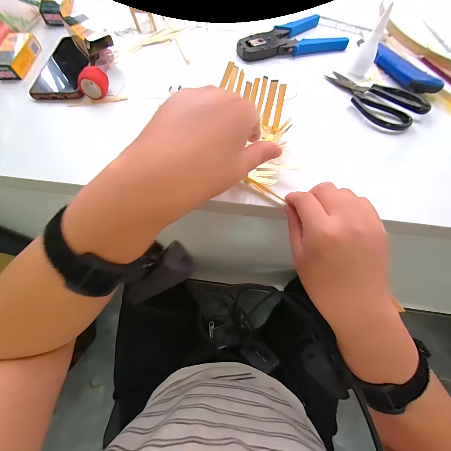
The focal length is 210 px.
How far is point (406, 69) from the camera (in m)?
0.33
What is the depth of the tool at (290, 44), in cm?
37.8
